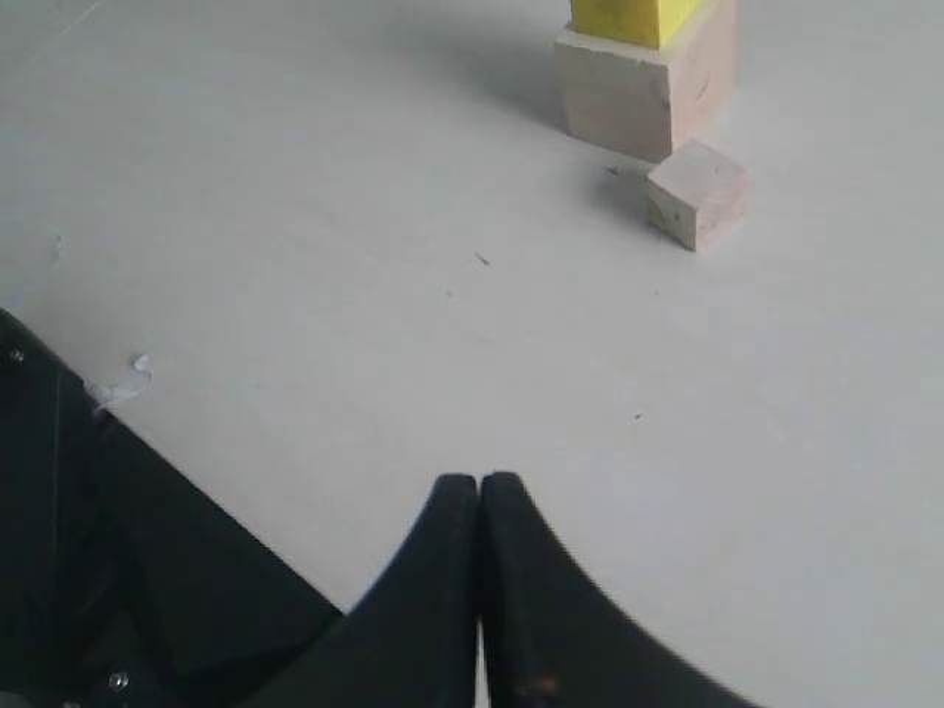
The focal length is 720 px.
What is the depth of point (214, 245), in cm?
55.8
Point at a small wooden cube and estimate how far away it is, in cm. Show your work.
Pixel: (696, 192)
Edge pixels: (662, 228), (730, 160)
Size in the image = sqrt((730 - 662)^2 + (228 - 160)^2) = 96 px
Actual size: about 5.3 cm
Depth = focal length * actual size / size in the image = 720 * 5.3 / 96 = 39.8 cm
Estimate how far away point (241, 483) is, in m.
0.436
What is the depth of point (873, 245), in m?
0.406
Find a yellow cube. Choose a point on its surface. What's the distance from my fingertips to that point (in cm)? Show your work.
Where the fingertips would meet: pixel (479, 530), depth: about 12.0 cm
Yellow cube: pixel (646, 22), depth: about 41.1 cm
Ahead = object depth - fingertip depth = 41.1 - 12.0 = 29.1 cm
Right of the fingertips: about 9.8 cm
Down from the fingertips: about -20.4 cm
Distance = sqrt(ahead^2 + right^2 + down^2) = sqrt(29.1^2 + 9.8^2 + (-20.4)^2) = 36.9 cm
